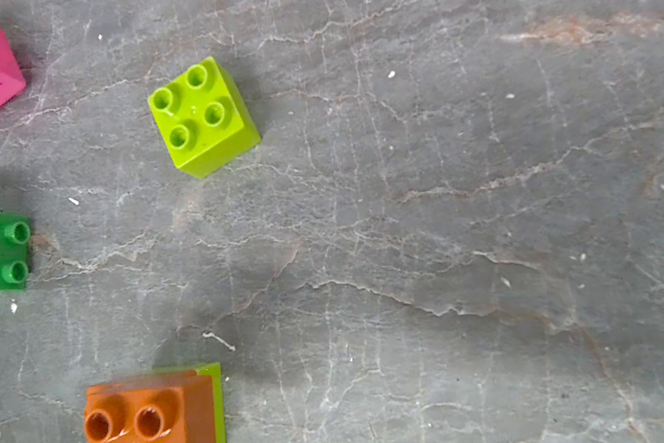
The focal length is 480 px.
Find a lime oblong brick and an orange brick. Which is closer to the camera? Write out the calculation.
Lime oblong brick: pixel (200, 114), depth ≈ 18.7 cm
Orange brick: pixel (148, 415), depth ≈ 13.9 cm
Comparison: 13.9 < 18.7
Answer: orange brick
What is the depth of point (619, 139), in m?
0.176
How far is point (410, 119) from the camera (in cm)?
19.1
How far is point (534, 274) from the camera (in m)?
0.177
